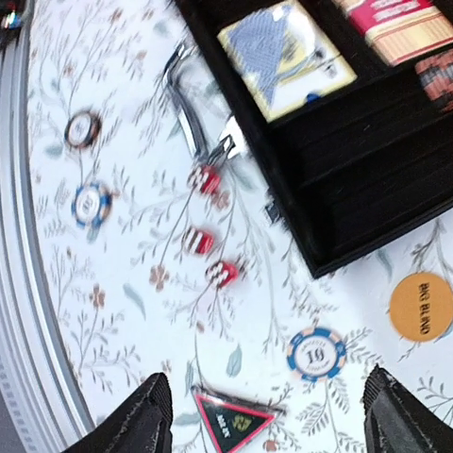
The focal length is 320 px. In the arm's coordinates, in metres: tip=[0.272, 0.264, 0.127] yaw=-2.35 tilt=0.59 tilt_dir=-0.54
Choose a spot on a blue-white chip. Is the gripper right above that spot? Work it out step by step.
Blue-white chip: pixel (317, 349)
Spot straight below the gripper: (295, 323)
Offset right in the picture ≈ 0.015 m
Offset up in the picture ≈ -0.018 m
Picture right, in the arm's axes = (cos(yaw), sin(yaw)) = (cos(-2.35), sin(-2.35)) = (-0.703, -0.711)
Picture up, in the arm's axes = (-sin(yaw), cos(yaw)) = (0.711, -0.703)
Move = offset right · picture right + offset up · picture up = 0.015 · (-0.703, -0.711) + (-0.018) · (0.711, -0.703) = (-0.023, 0.002) m
Goal = tip + move = (0.272, 0.264) + (-0.023, 0.002) = (0.249, 0.266) m
Length of the move = √((-0.023)² + 0.002²) = 0.023 m
Lined up (within 0.02 m)? 0.023 ≥ 0.02, so no
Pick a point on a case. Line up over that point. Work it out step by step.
Case: pixel (363, 164)
Spot straight below the gripper: (295, 323)
Offset right in the picture ≈ 0.049 m
Offset up in the picture ≈ 0.102 m
Picture right, in the arm's axes = (cos(yaw), sin(yaw)) = (cos(-2.35), sin(-2.35)) = (-0.703, -0.711)
Picture up, in the arm's axes = (-sin(yaw), cos(yaw)) = (0.711, -0.703)
Move = offset right · picture right + offset up · picture up = 0.049 · (-0.703, -0.711) + 0.102 · (0.711, -0.703) = (0.038, -0.107) m
Goal = tip + move = (0.272, 0.264) + (0.038, -0.107) = (0.310, 0.157) m
Length of the move = √(0.038² + (-0.107)²) = 0.114 m
Lined up before the move (within 0.02 m)? 0.114 ≥ 0.02, so no
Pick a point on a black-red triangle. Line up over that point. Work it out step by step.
Black-red triangle: pixel (234, 424)
Spot straight below the gripper: (295, 323)
Offset right in the picture ≈ -0.043 m
Offset up in the picture ≈ -0.075 m
Picture right, in the arm's axes = (cos(yaw), sin(yaw)) = (cos(-2.35), sin(-2.35)) = (-0.703, -0.711)
Picture up, in the arm's axes = (-sin(yaw), cos(yaw)) = (0.711, -0.703)
Move = offset right · picture right + offset up · picture up = -0.043 · (-0.703, -0.711) + (-0.075) · (0.711, -0.703) = (-0.023, 0.083) m
Goal = tip + move = (0.272, 0.264) + (-0.023, 0.083) = (0.249, 0.347) m
Length of the move = √((-0.023)² + 0.083²) = 0.086 m
Lined up before the move (within 0.02 m)? 0.086 ≥ 0.02, so no
